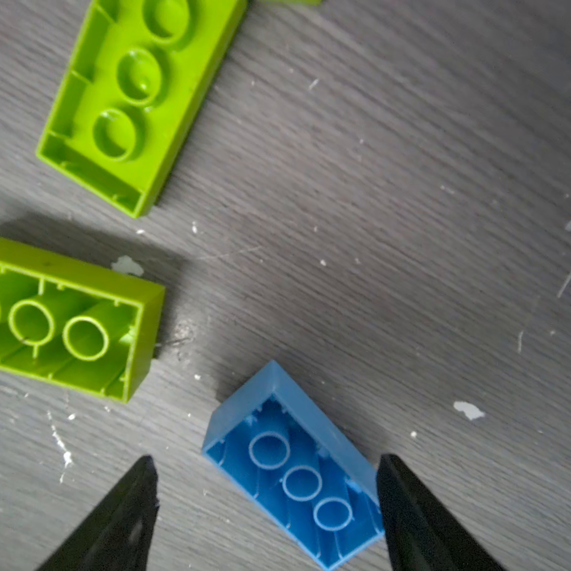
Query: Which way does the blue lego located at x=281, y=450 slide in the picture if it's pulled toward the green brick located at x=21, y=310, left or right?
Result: left
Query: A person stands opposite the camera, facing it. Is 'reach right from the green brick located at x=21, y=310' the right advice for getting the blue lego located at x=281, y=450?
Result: no
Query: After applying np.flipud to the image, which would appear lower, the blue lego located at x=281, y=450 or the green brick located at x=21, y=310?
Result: the green brick
